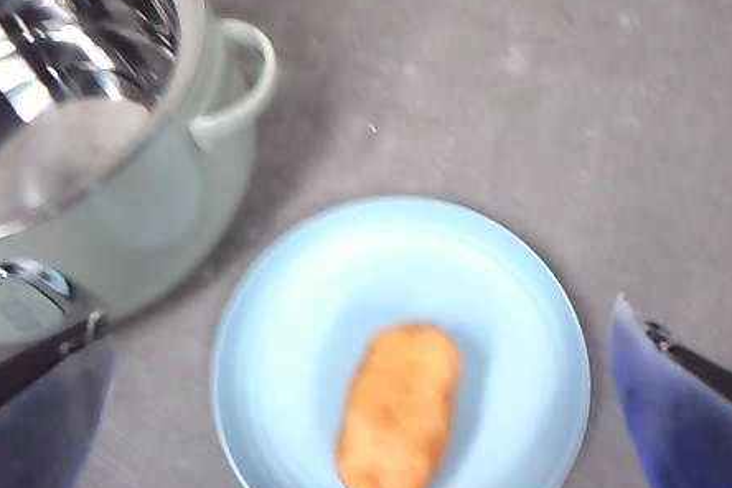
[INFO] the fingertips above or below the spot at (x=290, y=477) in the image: above
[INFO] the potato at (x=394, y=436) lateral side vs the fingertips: right
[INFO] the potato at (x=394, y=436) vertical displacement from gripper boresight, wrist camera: 16 centimetres down
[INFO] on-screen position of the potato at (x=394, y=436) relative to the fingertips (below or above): below
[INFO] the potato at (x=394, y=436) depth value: 35 centimetres
